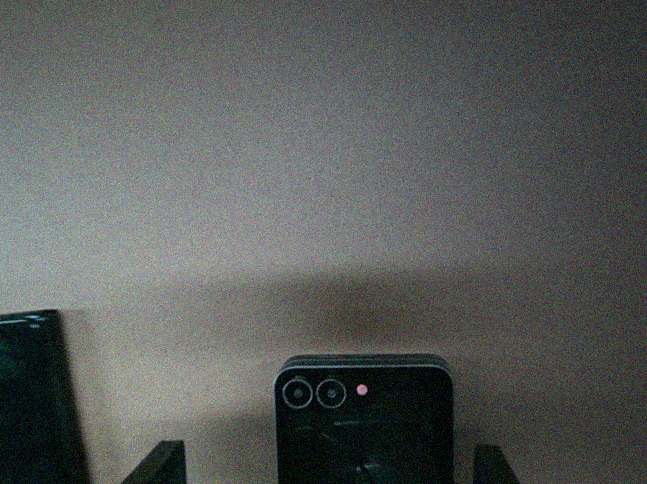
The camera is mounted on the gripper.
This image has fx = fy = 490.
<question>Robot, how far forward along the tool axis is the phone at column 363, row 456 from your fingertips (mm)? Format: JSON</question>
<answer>{"answer_mm": 15}</answer>
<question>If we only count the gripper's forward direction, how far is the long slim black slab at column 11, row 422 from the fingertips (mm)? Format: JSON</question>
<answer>{"answer_mm": 31}</answer>
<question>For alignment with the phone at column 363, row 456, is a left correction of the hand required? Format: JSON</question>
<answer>{"answer": false}</answer>
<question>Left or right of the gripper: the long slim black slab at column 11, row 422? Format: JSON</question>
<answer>{"answer": "left"}</answer>
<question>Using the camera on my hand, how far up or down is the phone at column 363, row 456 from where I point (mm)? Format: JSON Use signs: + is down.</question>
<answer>{"down_mm": 8}</answer>
